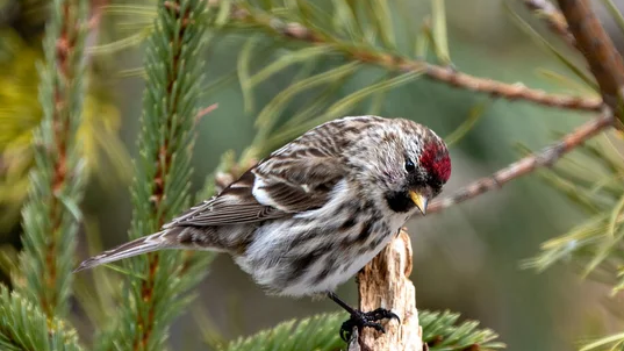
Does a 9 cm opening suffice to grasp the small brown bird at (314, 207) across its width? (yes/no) Yes
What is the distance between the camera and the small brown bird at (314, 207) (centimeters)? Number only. 42.0
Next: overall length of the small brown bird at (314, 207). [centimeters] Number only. 11.6
